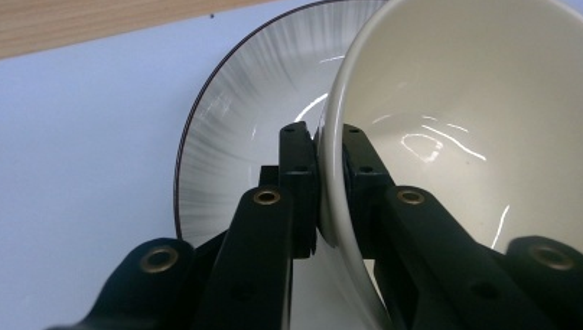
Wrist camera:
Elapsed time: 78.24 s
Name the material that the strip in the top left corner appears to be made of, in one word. Wood
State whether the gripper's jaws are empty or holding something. The gripper's jaws are holding the rim of a piece of crockery.
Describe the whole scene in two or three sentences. A black gripper is holding the rim of a glossy cream-coloured bowl between its two fingers. Behind it is a pale, dark-rimmed dish with a streaked pattern, resting on a plain light-coloured surface. A strip of wood-like surface shows at the top left.
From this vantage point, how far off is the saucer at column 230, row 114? About 0.137 meters.
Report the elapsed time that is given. The elapsed time is 78.24 s.
